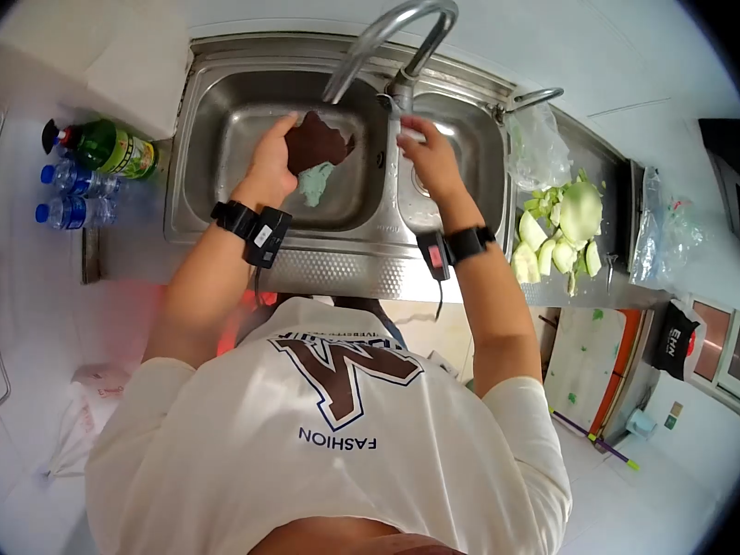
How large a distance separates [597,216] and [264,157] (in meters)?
0.843

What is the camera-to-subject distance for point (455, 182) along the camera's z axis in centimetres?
33.5

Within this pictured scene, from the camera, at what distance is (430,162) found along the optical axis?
0.336 meters

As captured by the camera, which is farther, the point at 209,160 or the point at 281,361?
the point at 209,160

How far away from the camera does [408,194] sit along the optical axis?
0.693m

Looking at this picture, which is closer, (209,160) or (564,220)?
(209,160)

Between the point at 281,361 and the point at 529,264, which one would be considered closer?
the point at 281,361

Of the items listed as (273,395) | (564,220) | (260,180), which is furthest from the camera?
(564,220)

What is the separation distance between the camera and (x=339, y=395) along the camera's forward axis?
0.788 ft

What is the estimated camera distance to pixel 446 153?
335mm

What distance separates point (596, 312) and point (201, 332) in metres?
1.543

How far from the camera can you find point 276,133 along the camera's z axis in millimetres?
315

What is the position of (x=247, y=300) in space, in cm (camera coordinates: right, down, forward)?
(-41.1, 7.6, 89.1)

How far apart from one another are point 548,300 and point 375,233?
1.646 ft

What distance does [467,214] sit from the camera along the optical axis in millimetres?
337

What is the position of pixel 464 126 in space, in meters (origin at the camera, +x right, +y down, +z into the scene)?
(0.244, -0.379, 0.613)

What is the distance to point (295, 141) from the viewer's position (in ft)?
1.065

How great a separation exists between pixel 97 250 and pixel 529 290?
101.3 centimetres

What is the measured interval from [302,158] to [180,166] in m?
0.301

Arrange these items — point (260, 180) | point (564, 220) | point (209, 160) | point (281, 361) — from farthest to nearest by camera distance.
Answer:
point (564, 220) > point (209, 160) > point (260, 180) > point (281, 361)

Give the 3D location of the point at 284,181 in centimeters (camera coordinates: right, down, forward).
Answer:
(-10.7, -12.4, 33.5)

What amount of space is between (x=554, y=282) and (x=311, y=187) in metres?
0.647

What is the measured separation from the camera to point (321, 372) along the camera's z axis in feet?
0.839
